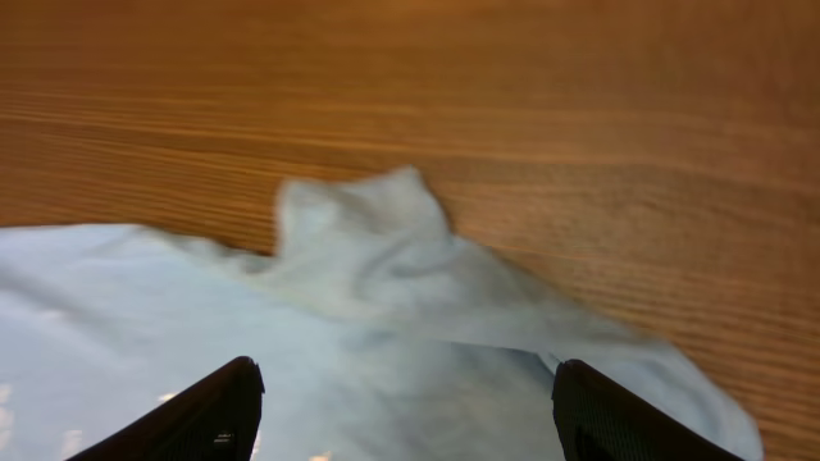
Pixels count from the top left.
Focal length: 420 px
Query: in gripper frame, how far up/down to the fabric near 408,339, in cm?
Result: 5.9 centimetres down
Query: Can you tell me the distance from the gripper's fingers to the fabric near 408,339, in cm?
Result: 10.4 centimetres
